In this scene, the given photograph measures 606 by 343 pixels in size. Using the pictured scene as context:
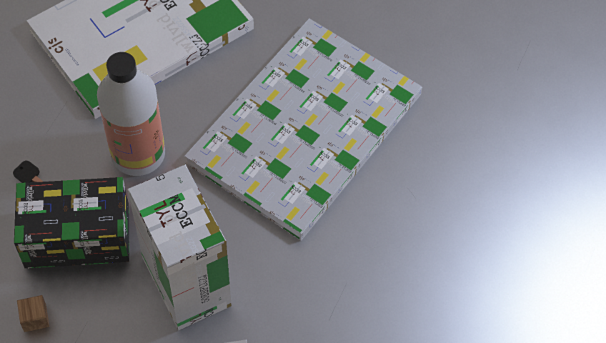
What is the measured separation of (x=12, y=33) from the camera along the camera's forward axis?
59.10 inches

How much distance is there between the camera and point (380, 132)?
142.2 centimetres

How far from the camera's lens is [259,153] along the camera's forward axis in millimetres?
1405

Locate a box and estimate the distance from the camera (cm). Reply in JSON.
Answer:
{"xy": [181, 246], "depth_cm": 118.8}

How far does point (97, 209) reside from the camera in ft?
4.311

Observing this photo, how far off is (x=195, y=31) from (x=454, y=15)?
1.052 ft

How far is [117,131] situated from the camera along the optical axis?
4.350 feet

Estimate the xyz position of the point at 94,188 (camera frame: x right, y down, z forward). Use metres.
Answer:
(-0.223, 0.018, 1.326)

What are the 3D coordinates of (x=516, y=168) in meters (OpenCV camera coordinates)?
(0.245, -0.003, 1.423)

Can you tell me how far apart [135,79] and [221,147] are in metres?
0.164

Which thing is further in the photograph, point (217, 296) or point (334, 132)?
point (334, 132)

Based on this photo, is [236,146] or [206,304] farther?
[236,146]

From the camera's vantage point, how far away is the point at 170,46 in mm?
1471

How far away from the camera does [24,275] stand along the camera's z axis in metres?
1.345

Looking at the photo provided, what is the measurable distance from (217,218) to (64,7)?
33.5 centimetres

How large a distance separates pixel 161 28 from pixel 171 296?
15.23 inches

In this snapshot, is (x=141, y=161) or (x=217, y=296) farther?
(x=141, y=161)

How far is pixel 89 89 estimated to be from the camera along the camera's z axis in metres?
1.439
